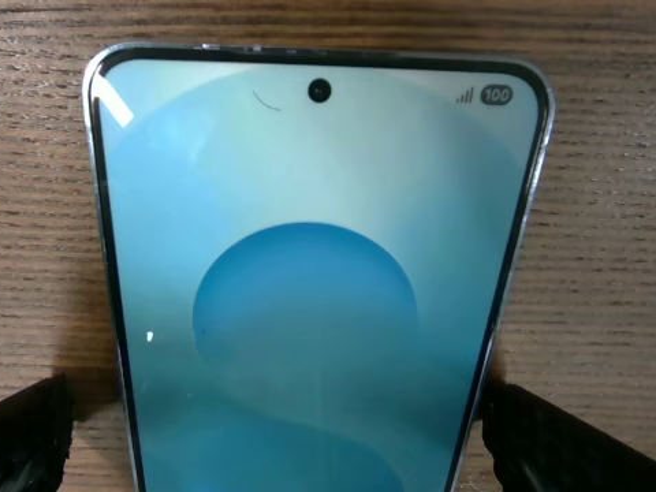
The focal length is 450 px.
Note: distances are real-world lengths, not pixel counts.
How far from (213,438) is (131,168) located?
5.9cm

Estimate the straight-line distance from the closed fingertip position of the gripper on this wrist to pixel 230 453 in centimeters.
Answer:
1.6

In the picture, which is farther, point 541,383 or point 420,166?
point 541,383

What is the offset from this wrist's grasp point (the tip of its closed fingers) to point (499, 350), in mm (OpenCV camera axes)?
(48, -11, 7)

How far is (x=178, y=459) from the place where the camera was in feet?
0.313

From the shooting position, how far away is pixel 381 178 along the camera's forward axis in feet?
0.250

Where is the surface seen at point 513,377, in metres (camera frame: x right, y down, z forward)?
(0.042, 0.030, 0.105)

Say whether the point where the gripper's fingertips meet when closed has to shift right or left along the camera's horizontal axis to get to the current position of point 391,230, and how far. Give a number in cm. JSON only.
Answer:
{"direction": "right", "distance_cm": 2.1}

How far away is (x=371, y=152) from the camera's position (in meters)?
0.075

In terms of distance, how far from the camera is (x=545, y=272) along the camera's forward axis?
9.5cm

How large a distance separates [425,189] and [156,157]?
0.151 feet

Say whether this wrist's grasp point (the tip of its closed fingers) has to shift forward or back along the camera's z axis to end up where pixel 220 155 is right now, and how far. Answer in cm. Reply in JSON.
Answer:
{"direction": "back", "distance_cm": 2.2}

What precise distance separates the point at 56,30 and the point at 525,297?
102 millimetres

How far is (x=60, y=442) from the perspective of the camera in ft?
0.285

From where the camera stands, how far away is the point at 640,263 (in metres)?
0.097

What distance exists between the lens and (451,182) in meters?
0.078

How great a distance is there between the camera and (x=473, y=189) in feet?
0.260

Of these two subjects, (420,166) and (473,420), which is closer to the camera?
(420,166)

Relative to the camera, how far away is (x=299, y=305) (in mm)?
83

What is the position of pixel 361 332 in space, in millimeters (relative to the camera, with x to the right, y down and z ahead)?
(6, 17, 87)

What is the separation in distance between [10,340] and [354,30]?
0.094m

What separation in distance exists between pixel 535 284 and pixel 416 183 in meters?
0.039

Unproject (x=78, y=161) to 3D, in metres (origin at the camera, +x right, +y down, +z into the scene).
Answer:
(-0.046, -0.016, 0.078)

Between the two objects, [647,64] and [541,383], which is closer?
[647,64]

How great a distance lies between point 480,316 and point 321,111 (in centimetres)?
5.0
